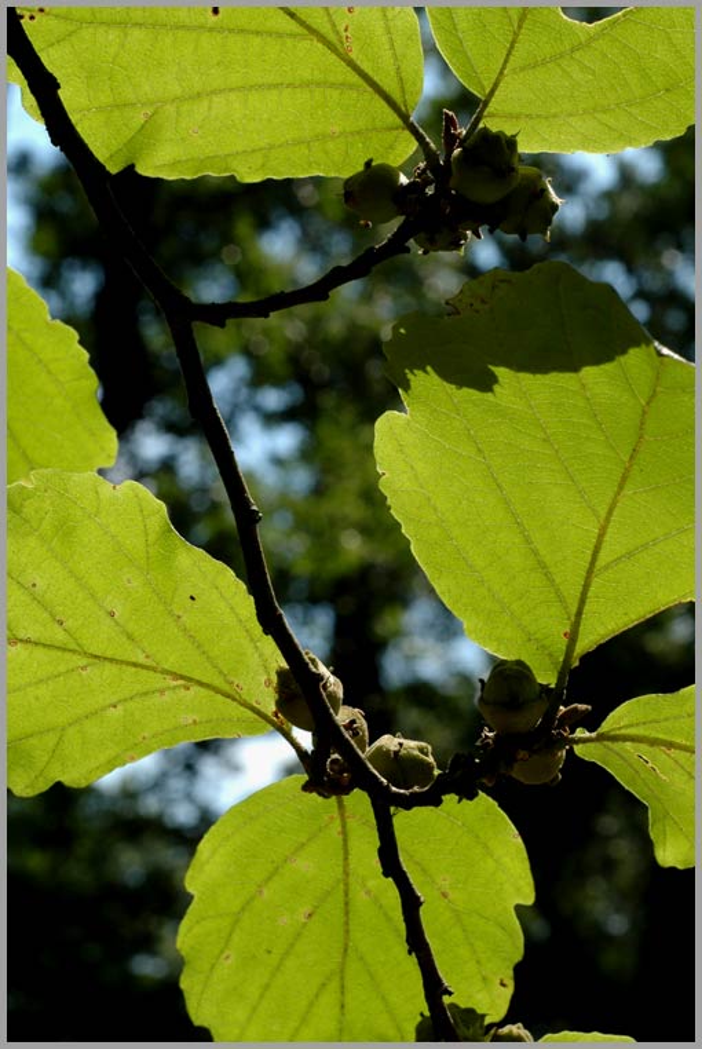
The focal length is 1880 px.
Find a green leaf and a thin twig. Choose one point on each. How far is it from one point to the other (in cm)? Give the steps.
Green leaf: pixel (541, 461), depth: about 33.8 cm
Thin twig: pixel (415, 923), depth: about 33.5 cm
Gap in the image plane: about 8.5 cm
Depth gap = 33.8 - 33.5 = 0.3 cm
Distance = sqrt(gap in the image plane^2 + depth gap^2) = sqrt(8.5^2 + 0.3^2) = 8.5 cm
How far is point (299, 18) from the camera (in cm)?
34.4
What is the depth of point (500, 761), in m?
0.343
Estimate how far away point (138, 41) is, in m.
0.348
